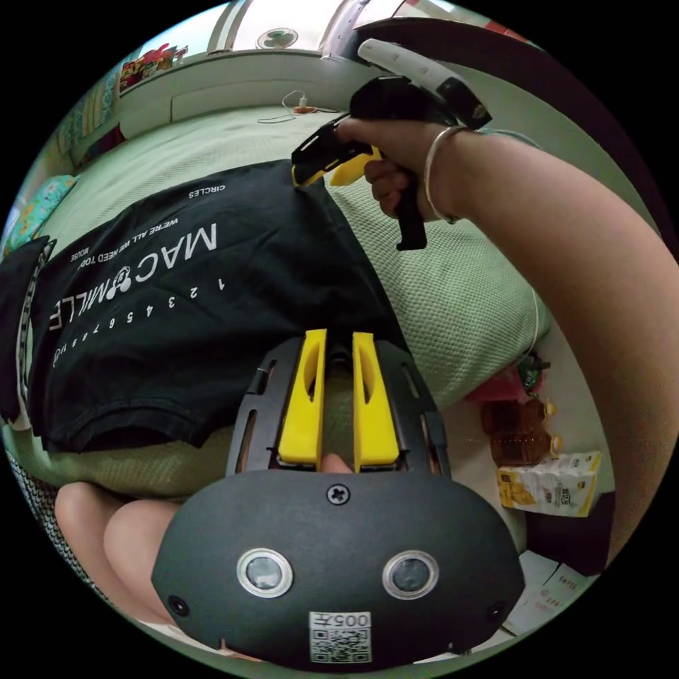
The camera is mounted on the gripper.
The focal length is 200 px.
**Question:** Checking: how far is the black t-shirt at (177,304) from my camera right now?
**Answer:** About 0.154m.

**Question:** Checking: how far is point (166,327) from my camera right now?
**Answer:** About 0.143m.

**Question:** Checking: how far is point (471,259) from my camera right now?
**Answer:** About 0.320m.

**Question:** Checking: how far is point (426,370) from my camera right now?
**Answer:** About 0.224m.

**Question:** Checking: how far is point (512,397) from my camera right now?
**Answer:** About 0.608m.

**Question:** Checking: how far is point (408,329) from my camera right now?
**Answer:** About 0.219m.

